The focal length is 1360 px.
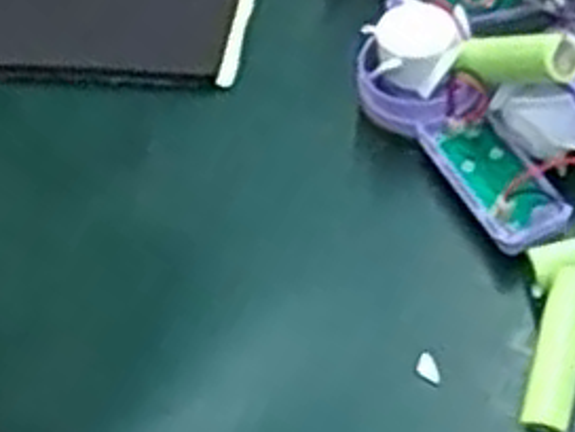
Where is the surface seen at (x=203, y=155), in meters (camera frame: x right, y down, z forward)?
(-0.027, -0.020, 0.458)

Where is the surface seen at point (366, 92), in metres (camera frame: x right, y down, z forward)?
(0.026, -0.040, 0.446)

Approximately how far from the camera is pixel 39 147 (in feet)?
1.518

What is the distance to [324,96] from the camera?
47.4 cm

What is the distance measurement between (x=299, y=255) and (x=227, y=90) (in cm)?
7.6

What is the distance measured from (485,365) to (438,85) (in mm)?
93

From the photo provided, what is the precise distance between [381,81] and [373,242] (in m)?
0.052

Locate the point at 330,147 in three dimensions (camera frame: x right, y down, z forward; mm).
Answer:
(14, -23, 453)

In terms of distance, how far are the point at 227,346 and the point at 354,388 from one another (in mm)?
41

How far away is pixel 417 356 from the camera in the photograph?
1.307ft

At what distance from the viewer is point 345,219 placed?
438mm

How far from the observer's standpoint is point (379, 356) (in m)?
0.402

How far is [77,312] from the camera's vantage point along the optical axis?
1.381 feet

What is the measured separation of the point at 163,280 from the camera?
430 millimetres

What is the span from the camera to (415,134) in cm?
44.0

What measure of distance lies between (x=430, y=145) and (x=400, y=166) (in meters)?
0.013

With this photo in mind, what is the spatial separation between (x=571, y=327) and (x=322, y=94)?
0.137 metres

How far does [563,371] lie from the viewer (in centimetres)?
37.8
